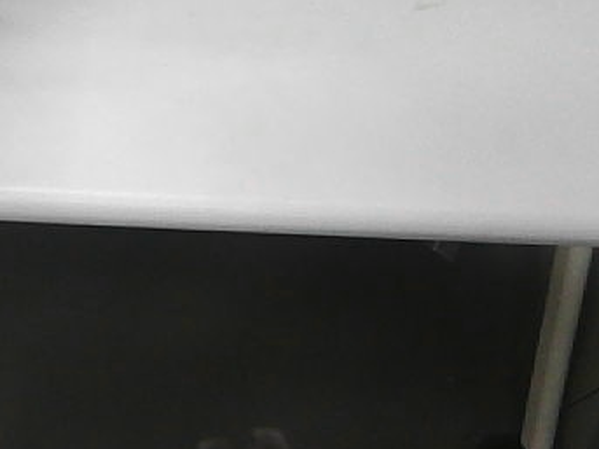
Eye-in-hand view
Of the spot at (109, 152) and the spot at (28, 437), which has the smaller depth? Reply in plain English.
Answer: That's the spot at (109, 152).
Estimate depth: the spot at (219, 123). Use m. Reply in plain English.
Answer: That's 0.42 m.
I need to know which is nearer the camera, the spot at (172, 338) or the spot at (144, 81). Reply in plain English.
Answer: Going with the spot at (144, 81).
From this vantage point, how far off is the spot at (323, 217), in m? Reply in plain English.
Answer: 0.41 m or so.
